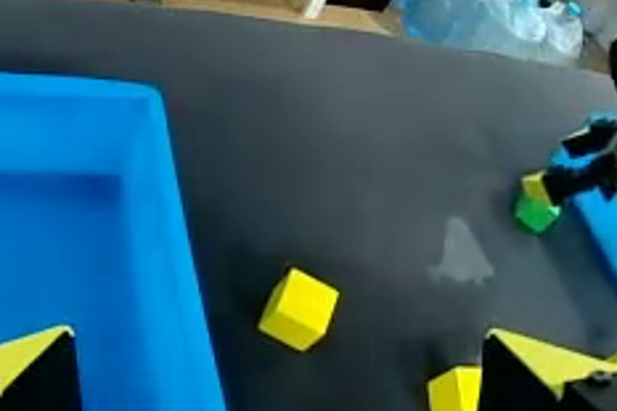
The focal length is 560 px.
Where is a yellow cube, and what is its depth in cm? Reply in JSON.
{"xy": [300, 306], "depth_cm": 29.0}
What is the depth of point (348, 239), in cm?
37.1
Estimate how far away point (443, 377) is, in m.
0.305
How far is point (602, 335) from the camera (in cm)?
40.7
